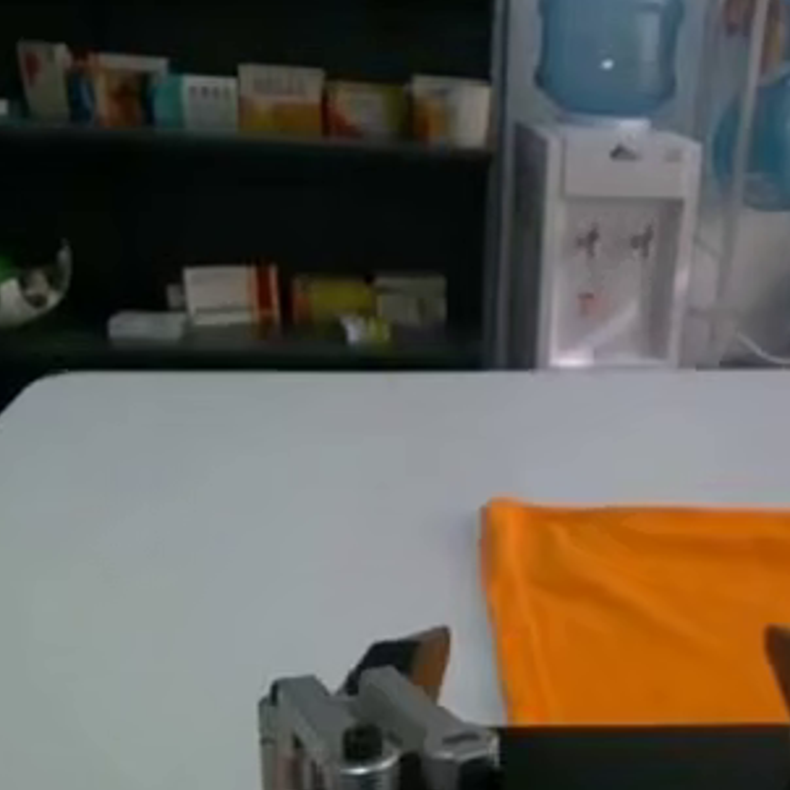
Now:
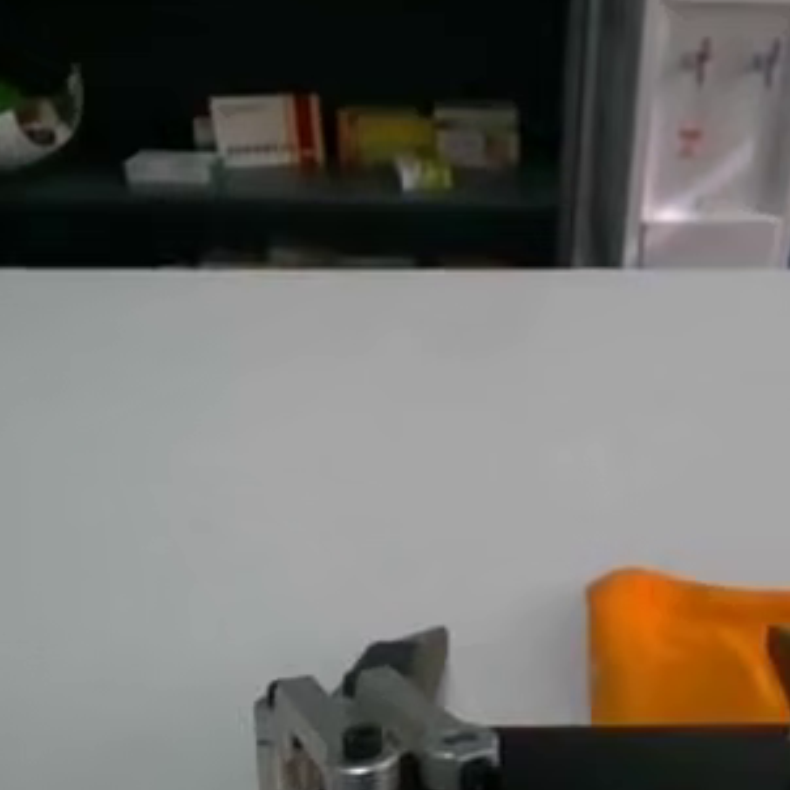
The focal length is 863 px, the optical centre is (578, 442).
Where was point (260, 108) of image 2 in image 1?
[226, 276]
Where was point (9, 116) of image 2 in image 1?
[12, 283]
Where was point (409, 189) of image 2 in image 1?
[354, 341]
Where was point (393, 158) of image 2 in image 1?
[339, 316]
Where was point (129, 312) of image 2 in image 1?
[204, 397]
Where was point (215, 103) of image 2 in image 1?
[188, 272]
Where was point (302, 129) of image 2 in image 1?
[261, 293]
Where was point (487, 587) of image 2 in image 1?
[429, 514]
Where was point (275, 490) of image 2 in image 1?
[311, 478]
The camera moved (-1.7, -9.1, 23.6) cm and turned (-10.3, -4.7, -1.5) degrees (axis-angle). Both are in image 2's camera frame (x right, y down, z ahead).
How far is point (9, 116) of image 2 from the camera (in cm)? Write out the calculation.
In image 1: (12, 283)
Lens distortion: too large to triangulate
Estimated depth ≈ 126.7 cm
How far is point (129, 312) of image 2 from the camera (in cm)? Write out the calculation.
In image 1: (204, 397)
Lens distortion: small
With the camera's turn undone = (204, 397) rotated by (10.3, 4.7, 1.5) degrees = (280, 233)
Shift in x = 280 - 129 = 151 px
Pixels from centre = 280 - 578 = -298 px
Depth = (focal length × move right - pixels from centre × move ahead) / shift = (863 × (-1.7) - (-298) × 23.6) / 151 = (-1467.1 - (-7032.8)) / 151 = 5565.7 / 151 = 36.9 cm
